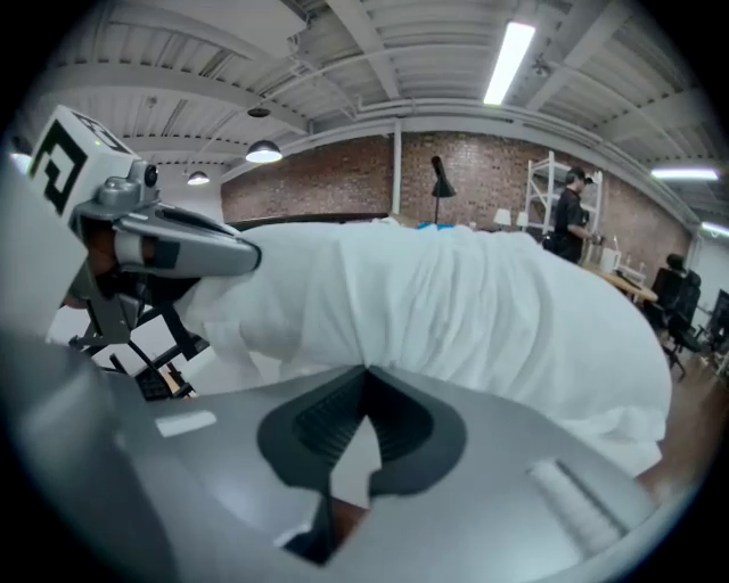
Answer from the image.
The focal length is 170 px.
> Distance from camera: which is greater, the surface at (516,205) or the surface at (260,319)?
The surface at (516,205)
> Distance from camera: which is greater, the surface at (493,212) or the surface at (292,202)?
The surface at (292,202)
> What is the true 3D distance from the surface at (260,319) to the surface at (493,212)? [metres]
About 3.19 metres
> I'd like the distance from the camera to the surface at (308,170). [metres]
About 3.11 metres
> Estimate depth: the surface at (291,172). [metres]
About 3.26 metres
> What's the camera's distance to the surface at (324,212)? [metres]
About 3.33 metres
